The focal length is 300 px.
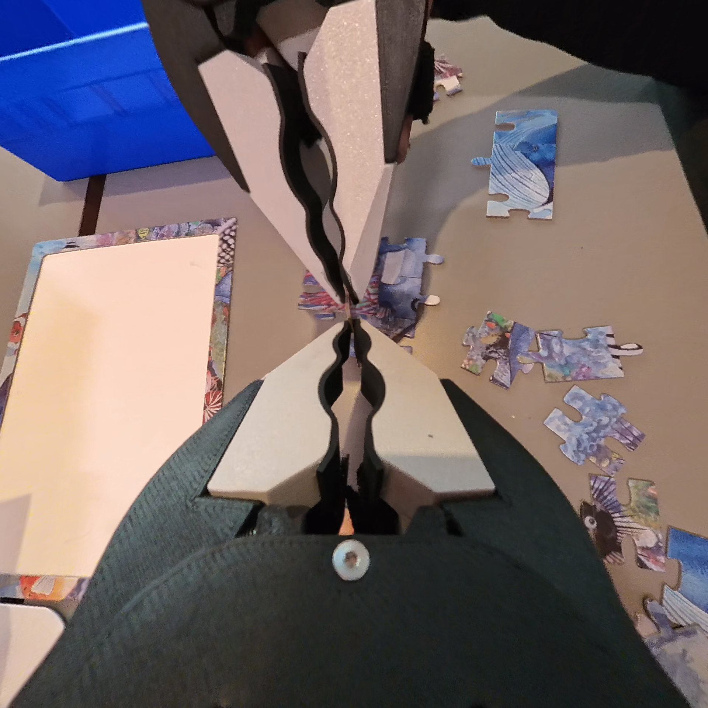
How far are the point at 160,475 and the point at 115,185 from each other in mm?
365

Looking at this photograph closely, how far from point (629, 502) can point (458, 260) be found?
0.615ft

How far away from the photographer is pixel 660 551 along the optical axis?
0.17m

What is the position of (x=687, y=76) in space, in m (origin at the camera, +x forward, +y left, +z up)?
(0.198, -0.222, 0.185)

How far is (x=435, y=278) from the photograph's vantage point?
0.23 meters

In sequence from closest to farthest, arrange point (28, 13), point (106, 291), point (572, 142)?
point (572, 142)
point (106, 291)
point (28, 13)

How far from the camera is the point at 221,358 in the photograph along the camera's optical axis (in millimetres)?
238

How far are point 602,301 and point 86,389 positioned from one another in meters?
0.40

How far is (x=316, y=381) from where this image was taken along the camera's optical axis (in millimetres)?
94

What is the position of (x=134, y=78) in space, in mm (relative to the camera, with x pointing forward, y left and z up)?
(216, 159, 200)

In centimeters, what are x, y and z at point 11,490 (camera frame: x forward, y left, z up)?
(23.6, 27.2, -10.8)

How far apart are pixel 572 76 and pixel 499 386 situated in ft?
0.90

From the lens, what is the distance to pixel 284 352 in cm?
23.1

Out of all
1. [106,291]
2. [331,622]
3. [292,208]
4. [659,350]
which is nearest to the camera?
[331,622]

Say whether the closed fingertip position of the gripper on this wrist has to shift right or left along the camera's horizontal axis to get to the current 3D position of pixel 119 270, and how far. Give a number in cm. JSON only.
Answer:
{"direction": "left", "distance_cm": 21.6}

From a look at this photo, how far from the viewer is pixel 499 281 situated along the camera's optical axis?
220mm

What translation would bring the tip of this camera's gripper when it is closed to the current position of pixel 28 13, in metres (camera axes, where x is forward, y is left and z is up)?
(0.148, 0.328, 0.328)

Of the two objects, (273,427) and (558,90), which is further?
(558,90)

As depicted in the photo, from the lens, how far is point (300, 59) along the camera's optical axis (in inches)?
3.77

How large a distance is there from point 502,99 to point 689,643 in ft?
1.27

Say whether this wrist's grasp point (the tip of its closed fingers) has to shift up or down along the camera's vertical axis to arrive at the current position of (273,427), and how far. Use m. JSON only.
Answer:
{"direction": "down", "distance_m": 0.035}

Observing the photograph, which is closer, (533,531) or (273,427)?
(533,531)

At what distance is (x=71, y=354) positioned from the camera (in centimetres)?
25.9

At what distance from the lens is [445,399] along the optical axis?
87 mm

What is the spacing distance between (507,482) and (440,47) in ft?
1.26

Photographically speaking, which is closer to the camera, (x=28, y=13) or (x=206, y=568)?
(x=206, y=568)

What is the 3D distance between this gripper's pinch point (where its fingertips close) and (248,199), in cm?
19.9
